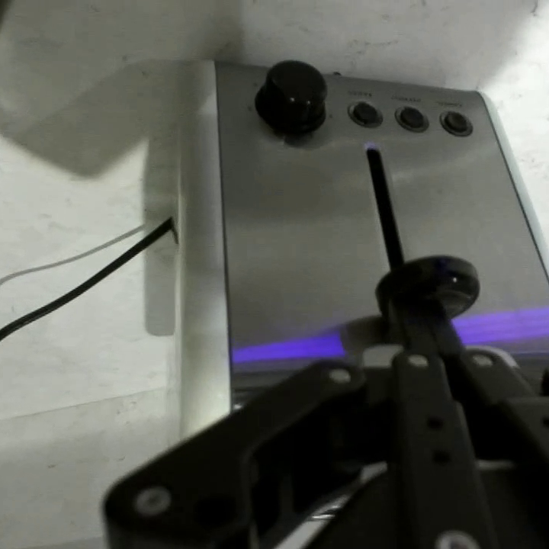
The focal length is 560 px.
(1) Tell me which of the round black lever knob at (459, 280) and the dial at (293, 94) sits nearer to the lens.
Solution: The round black lever knob
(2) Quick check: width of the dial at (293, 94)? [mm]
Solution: 28 millimeters
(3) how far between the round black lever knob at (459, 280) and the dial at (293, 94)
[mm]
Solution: 104 millimeters
